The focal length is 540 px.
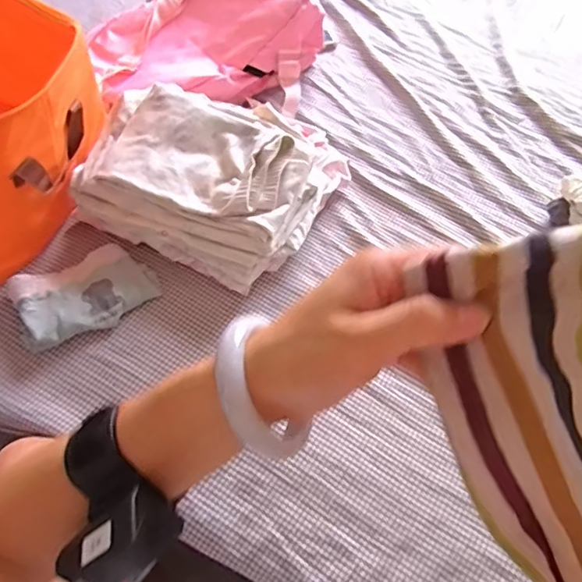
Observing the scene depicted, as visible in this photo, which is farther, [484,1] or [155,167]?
[484,1]

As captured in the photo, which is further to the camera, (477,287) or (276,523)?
(276,523)

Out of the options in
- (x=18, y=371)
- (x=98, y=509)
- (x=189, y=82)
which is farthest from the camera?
(x=189, y=82)

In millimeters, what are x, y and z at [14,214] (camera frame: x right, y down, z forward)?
(-299, -83, 589)

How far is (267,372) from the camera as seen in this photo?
248 millimetres

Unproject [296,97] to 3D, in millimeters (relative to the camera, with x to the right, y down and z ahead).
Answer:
(8, -287, 808)

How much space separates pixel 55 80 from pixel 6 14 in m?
0.219

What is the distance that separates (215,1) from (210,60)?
111mm

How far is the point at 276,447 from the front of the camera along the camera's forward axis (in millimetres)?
273

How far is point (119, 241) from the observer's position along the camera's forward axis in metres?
0.674

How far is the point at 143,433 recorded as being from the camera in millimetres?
283

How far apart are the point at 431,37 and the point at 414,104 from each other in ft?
0.602

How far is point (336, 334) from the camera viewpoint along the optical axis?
233mm

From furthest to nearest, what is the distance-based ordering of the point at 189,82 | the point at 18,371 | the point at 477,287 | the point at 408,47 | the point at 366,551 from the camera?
1. the point at 408,47
2. the point at 189,82
3. the point at 18,371
4. the point at 366,551
5. the point at 477,287

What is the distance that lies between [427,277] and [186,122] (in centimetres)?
49.6

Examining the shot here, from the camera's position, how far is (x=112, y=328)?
1.987ft

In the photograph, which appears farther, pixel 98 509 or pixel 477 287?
pixel 98 509

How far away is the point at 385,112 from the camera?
84.8 centimetres

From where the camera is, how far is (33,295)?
1.983 feet

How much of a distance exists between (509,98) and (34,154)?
708 mm

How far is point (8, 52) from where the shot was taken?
2.415 ft

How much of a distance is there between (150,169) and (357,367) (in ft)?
1.528

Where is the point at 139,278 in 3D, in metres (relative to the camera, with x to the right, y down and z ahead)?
(-0.180, -0.015, 0.644)
